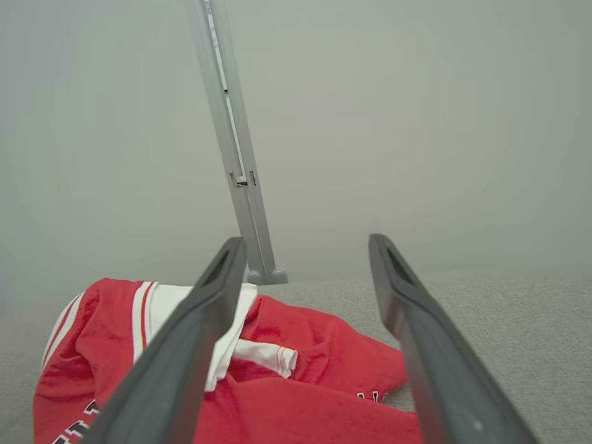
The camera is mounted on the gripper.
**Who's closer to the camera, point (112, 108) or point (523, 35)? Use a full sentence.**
Measured from the camera, the closer of point (112, 108) and point (523, 35) is point (523, 35).

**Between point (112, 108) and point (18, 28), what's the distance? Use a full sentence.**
From point (112, 108) to point (18, 28) it is 0.291 m.

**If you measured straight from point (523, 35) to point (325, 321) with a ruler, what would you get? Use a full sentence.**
Point (325, 321) lies at a distance from point (523, 35) of about 0.648 m.

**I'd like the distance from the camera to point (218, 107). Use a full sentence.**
The distance between the lens and point (218, 107) is 0.683 m.

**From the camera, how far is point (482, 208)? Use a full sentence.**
The z-distance from the camera to point (482, 208) is 0.672 m.

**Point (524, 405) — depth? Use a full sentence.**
The distance from the camera to point (524, 405) is 0.237 m.

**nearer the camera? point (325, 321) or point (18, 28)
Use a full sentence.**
Comparing point (325, 321) and point (18, 28), the smaller distance from the camera belongs to point (325, 321).

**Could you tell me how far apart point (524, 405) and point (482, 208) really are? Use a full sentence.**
The 3D distance between point (524, 405) and point (482, 208) comes to 0.522 m.

